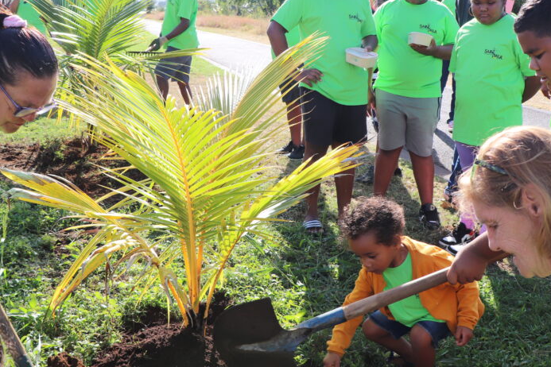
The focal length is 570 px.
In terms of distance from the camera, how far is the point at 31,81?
195 centimetres

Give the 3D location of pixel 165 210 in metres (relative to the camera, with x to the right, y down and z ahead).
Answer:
(-0.50, 0.12, 2.57)

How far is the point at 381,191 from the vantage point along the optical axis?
4.79m

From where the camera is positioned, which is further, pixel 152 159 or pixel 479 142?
pixel 479 142

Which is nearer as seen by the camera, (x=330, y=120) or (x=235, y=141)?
(x=235, y=141)

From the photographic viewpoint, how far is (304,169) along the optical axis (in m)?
2.77

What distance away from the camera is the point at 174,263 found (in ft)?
13.0

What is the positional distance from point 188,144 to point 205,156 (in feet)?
0.30

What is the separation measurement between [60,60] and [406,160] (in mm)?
3952

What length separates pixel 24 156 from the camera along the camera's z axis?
591 centimetres

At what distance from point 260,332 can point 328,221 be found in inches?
84.0

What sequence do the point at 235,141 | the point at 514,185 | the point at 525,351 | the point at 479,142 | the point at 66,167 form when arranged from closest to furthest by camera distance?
the point at 514,185 < the point at 235,141 < the point at 525,351 < the point at 479,142 < the point at 66,167

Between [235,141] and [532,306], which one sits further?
[532,306]

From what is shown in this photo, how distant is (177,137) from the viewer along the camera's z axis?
241cm

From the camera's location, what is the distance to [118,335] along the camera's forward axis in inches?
121

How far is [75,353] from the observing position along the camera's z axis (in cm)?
290

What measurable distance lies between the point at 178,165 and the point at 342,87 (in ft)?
7.26

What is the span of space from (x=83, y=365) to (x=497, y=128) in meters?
3.10

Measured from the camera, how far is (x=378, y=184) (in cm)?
479

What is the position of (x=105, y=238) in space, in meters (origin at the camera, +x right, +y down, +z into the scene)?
(-0.85, 0.28, 2.82)

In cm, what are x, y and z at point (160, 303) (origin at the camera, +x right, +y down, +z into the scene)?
(-69, 72, 338)

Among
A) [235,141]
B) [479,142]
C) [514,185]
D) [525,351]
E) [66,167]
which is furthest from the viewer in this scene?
[66,167]

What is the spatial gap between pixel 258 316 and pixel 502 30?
270 centimetres
